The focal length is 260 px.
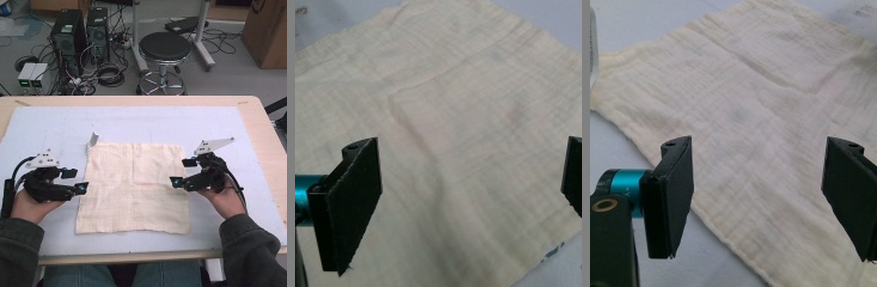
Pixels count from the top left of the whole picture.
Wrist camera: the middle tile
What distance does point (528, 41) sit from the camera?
0.761 ft

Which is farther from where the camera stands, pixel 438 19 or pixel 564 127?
pixel 438 19

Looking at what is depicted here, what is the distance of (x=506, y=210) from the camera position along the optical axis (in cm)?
15.3

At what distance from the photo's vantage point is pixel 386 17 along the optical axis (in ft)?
0.96

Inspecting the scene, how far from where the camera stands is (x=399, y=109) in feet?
0.69

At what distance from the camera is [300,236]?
166 mm

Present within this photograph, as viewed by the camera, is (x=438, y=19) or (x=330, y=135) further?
(x=438, y=19)

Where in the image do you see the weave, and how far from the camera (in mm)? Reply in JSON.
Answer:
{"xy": [448, 138], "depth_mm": 188}

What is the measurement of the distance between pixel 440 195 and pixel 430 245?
0.099 ft

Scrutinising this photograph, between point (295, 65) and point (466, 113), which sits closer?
point (466, 113)

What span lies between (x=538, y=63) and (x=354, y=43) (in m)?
0.18

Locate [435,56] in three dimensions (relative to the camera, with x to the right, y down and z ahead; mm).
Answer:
(-3, -81, 242)

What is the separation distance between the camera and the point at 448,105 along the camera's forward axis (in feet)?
0.67

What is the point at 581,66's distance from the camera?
20.5 cm

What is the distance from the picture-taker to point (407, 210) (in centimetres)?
16.3

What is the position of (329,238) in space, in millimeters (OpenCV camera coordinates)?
(-29, 25, 69)

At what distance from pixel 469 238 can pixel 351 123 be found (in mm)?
129
